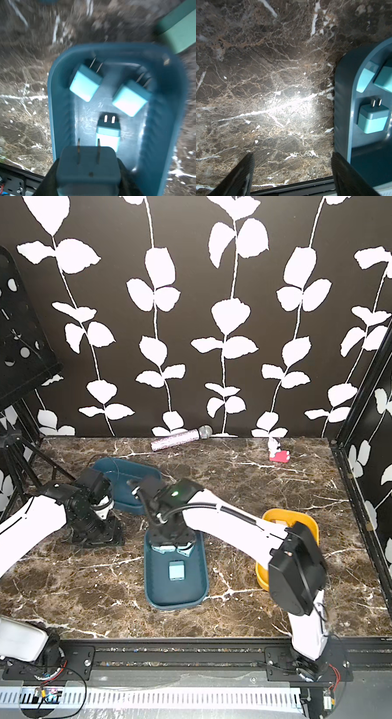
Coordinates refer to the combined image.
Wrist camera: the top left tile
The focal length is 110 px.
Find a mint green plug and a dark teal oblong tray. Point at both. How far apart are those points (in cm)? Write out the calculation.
Mint green plug: at (184, 27), depth ≈ 13.4 cm
Dark teal oblong tray: at (169, 119), depth ≈ 13.9 cm
Offset across the image ≈ 10.6 cm
Depth offset = 13.9 - 13.4 = 0.5 cm
Total distance = sqrt(offset across the image^2 + depth offset^2) = sqrt(10.6^2 + 0.5^2) = 10.6 cm
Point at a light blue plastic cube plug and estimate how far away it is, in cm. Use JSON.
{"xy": [86, 163], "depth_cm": 7.3}
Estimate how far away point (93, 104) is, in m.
0.21
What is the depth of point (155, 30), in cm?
16.2
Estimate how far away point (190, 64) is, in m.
0.16
